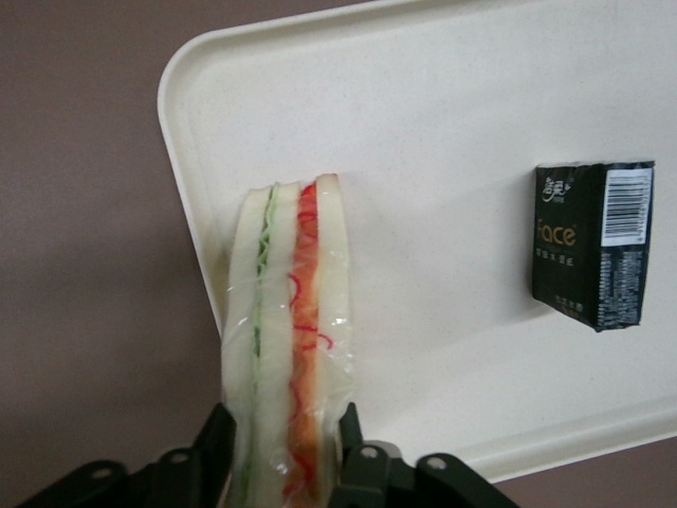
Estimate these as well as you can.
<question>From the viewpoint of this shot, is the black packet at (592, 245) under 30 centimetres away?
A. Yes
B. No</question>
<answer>A</answer>
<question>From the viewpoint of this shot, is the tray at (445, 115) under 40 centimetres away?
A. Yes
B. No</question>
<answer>A</answer>
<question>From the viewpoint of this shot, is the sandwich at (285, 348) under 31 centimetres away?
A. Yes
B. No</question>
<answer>A</answer>
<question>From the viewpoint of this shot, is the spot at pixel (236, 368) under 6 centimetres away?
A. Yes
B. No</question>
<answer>B</answer>
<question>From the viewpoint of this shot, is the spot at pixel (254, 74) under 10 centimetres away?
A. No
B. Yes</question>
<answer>A</answer>
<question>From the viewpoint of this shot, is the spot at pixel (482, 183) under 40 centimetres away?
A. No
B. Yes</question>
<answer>B</answer>
